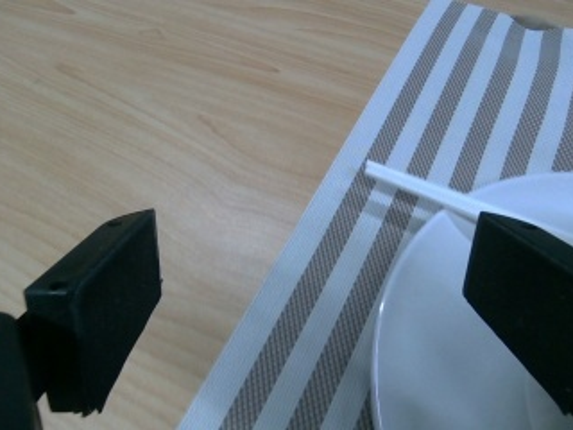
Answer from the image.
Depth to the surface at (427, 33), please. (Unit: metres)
0.274 metres
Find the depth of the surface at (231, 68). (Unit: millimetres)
258 millimetres
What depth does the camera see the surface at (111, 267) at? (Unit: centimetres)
7.3 centimetres
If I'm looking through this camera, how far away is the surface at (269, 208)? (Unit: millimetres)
201 millimetres
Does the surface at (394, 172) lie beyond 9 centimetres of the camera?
yep
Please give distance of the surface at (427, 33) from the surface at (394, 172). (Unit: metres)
0.149 metres
